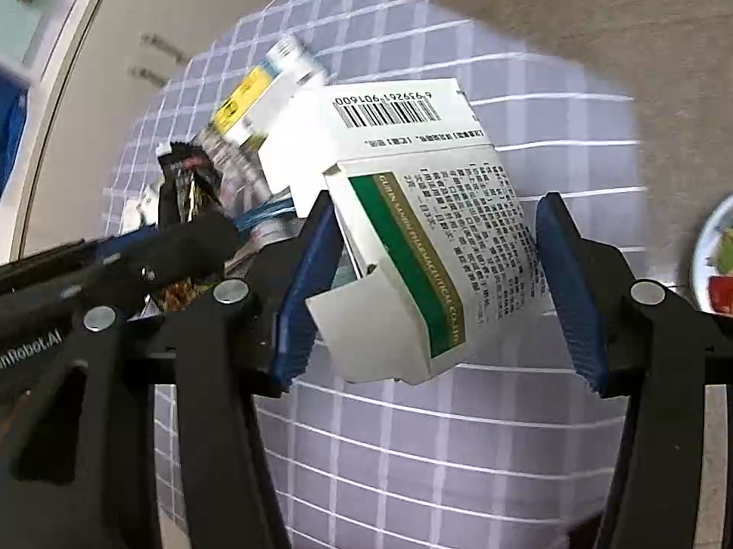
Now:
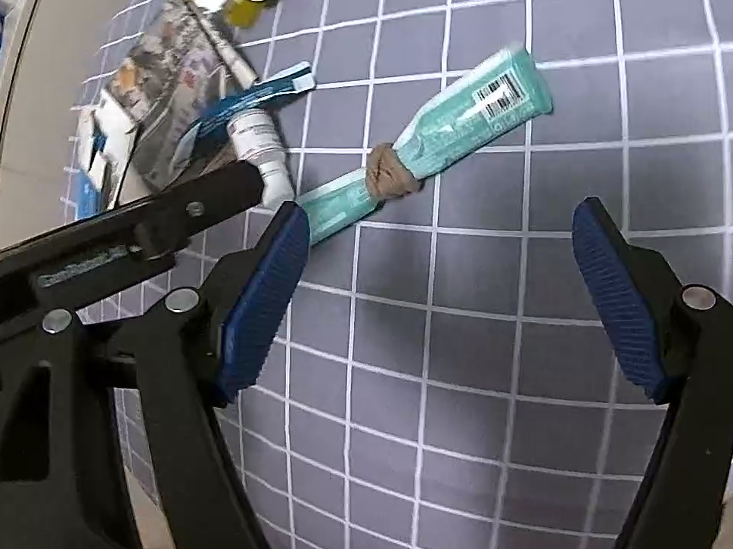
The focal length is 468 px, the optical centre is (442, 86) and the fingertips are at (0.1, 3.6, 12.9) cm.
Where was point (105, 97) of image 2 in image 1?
[149, 194]
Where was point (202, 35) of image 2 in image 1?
[230, 160]
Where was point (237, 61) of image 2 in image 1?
[258, 180]
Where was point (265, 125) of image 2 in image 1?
[281, 231]
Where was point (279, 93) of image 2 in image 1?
[290, 209]
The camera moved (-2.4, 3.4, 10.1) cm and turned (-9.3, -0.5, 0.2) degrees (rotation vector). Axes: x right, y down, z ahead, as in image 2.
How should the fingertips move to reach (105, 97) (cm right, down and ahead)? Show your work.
Same point in image 1: (149, 194)
Lens distortion: too large to triangulate
Depth by eye: about 26.0 cm
Right of the camera: about -23.1 cm
Down from the camera: about 0.8 cm
From the fingertips = (right, down, depth) - fingertips = (-23.1, 0.8, 26.0) - (0.1, 3.6, 12.9) = (-23.2, -2.8, 13.1) cm
Between the fingers? no
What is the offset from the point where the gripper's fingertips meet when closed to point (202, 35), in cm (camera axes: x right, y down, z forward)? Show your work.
Same point in image 1: (230, 160)
Lens distortion: too large to triangulate
Depth by eye: about 24.6 cm
Right of the camera: about -14.0 cm
Down from the camera: about -2.9 cm
From the fingertips = (right, down, depth) - fingertips = (-14.0, -2.9, 24.6) - (0.1, 3.6, 12.9) = (-14.1, -6.5, 11.7) cm
Between the fingers? no
